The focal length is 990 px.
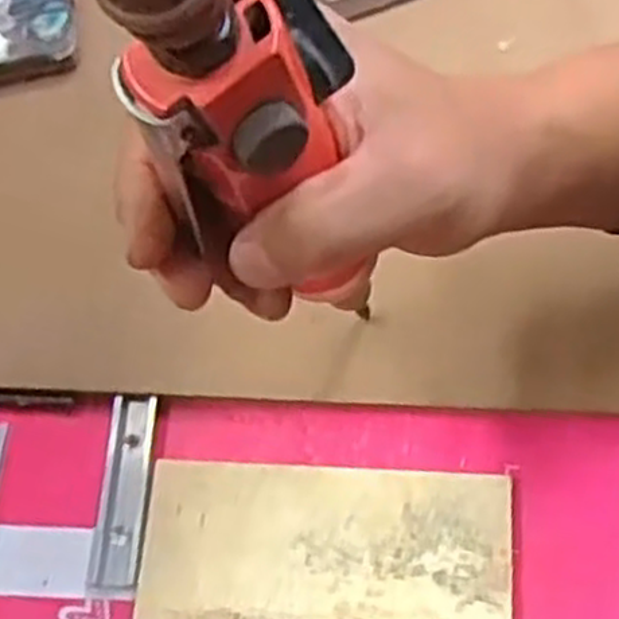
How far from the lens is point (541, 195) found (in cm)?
32.7

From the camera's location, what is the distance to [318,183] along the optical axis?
0.868ft

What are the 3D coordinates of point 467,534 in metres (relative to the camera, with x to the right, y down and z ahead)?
(0.063, 0.089, 0.384)

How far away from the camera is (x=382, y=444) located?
40.9 centimetres

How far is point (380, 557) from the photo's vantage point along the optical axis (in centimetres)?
38.4

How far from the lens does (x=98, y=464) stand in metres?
0.420

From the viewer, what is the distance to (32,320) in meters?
0.448

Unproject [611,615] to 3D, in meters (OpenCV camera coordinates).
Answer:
(0.116, 0.118, 0.366)

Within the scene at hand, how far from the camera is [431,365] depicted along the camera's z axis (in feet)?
1.348

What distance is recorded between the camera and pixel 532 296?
1.337 ft

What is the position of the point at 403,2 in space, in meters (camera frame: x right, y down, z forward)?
(0.047, -0.151, 0.496)

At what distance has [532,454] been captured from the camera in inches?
15.74
